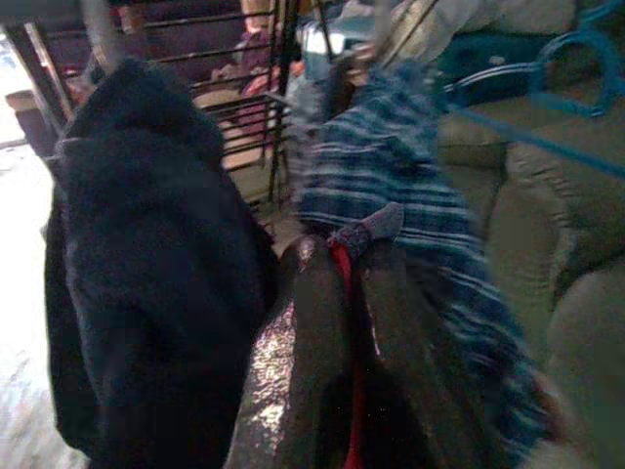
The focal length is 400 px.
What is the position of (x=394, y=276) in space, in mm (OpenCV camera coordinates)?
(14, 8, 73)

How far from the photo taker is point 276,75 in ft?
3.300

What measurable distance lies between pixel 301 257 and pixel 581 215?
2.017 feet

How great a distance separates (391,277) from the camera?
72 millimetres

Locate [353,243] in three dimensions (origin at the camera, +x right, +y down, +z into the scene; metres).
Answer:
(0.008, 0.002, 0.084)

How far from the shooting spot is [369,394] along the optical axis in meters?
0.063

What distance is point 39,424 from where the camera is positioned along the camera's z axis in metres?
0.820

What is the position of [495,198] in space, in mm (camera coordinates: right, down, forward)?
(331, -64, 730)

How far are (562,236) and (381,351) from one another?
2.101ft

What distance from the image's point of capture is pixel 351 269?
80 millimetres

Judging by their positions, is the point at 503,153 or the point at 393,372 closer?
the point at 393,372

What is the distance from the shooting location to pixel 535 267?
0.664m

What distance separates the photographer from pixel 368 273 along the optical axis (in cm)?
7.4

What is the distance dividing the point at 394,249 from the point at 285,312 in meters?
0.030

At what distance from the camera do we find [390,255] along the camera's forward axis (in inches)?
3.16

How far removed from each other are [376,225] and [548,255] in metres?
0.646

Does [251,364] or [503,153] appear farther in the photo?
[503,153]

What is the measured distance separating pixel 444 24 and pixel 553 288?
531mm

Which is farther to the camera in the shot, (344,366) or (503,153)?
(503,153)

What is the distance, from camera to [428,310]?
6.7 cm

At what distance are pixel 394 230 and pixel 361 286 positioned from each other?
2.7cm
